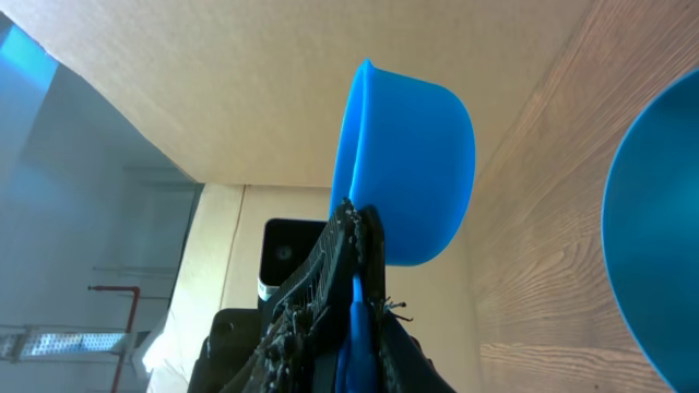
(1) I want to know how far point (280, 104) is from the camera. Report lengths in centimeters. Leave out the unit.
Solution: 61.0
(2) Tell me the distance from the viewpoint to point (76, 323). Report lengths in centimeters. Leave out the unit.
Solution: 265.5
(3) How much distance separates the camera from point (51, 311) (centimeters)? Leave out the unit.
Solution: 246.6
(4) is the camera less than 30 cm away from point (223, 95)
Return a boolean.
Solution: False
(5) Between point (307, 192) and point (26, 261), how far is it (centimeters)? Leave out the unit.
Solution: 233.2
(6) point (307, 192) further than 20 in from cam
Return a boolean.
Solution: True
